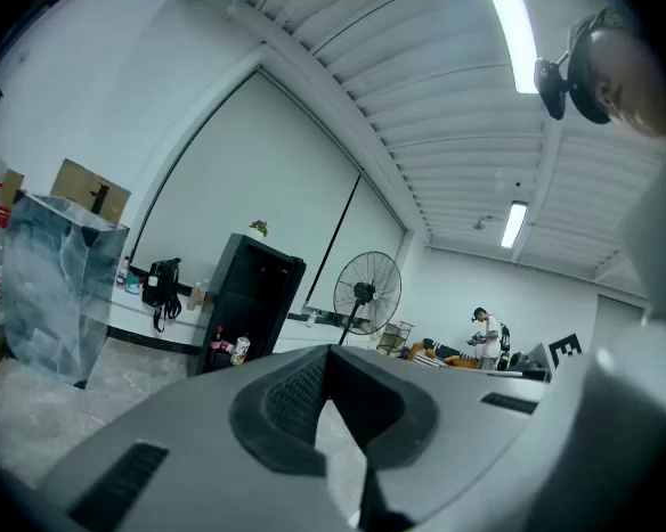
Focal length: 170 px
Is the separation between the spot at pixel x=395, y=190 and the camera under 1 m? nope
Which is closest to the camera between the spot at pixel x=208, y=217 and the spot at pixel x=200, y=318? spot at pixel x=200, y=318
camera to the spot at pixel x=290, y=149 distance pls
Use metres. 1.50
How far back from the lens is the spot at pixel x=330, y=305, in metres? 2.35
